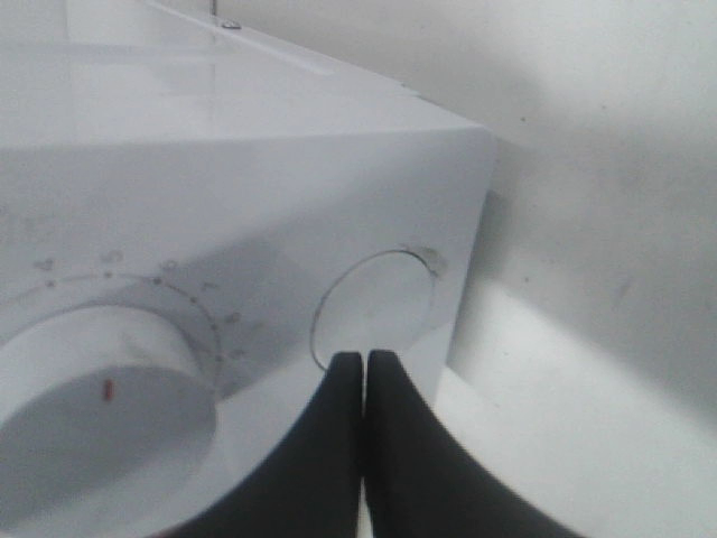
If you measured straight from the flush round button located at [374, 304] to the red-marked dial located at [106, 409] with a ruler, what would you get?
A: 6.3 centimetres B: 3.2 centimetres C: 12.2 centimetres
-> A
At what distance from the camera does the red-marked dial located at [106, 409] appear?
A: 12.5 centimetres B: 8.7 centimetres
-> B
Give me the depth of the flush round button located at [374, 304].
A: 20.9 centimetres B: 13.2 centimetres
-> B
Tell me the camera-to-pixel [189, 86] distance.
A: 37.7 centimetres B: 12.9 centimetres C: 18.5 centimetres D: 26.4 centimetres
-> B
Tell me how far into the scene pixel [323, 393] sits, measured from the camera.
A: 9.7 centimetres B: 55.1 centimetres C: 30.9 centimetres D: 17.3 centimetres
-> A
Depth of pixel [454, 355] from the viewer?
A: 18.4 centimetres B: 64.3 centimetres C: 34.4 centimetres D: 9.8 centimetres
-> A
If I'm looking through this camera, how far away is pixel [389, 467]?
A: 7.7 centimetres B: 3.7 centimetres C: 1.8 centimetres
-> A
